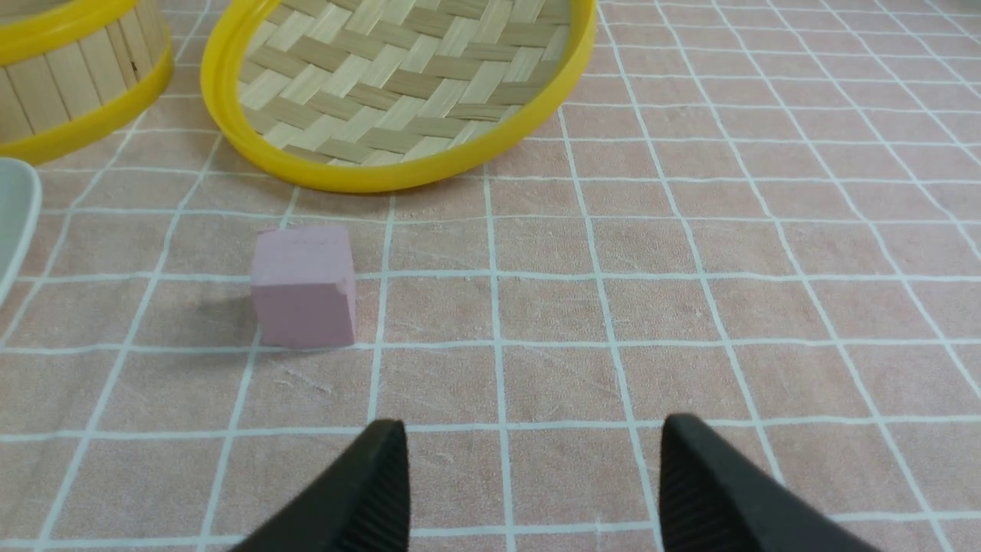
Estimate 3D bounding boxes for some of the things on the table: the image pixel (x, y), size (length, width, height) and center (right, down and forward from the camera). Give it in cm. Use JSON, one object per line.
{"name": "pink cube", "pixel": [303, 281], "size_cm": [3.7, 3.3, 3.5], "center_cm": [-7.1, 0.6, 27.7]}

